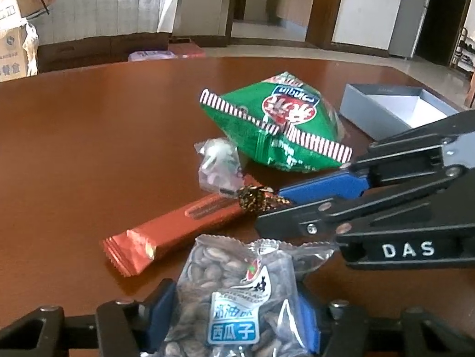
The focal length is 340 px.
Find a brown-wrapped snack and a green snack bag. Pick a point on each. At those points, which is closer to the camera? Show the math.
Brown-wrapped snack: at (130, 250), depth ≈ 19.4 cm
Green snack bag: at (278, 119), depth ≈ 24.2 cm
Depths: 19.4 < 24.2
Answer: brown-wrapped snack
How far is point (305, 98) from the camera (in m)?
0.241
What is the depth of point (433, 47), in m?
3.972
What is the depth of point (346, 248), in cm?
13.5
